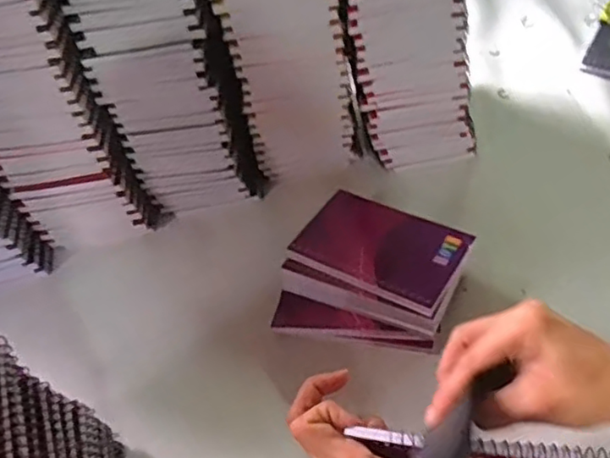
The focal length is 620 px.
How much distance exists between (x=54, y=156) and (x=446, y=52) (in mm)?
326

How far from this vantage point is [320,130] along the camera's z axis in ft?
1.862

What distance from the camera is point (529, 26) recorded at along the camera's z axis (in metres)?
0.723

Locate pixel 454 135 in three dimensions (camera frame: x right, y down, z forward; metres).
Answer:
(0.141, -0.087, 0.576)

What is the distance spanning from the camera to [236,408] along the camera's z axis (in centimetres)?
45.9

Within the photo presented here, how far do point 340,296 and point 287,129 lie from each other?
16.8 cm

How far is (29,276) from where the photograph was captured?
0.565 metres

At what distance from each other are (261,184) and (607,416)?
0.387 metres

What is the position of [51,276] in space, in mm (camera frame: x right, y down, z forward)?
(-218, 43, 571)

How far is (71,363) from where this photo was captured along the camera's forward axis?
508mm

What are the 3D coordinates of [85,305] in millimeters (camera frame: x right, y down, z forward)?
(-184, 66, 551)

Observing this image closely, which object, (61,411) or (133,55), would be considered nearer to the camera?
(61,411)

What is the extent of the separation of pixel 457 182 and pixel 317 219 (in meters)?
0.155

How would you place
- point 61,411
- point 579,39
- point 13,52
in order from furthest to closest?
point 579,39
point 13,52
point 61,411

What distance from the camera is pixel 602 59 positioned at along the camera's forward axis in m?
0.638

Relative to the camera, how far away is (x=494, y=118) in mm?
627

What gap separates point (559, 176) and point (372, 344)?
0.252m

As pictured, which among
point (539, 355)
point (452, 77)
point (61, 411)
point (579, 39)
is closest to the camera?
point (539, 355)

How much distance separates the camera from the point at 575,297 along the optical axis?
477 millimetres

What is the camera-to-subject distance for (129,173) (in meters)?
0.563

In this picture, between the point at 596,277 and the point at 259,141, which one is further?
the point at 259,141

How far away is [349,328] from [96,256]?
9.75 inches

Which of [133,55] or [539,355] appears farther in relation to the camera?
[133,55]
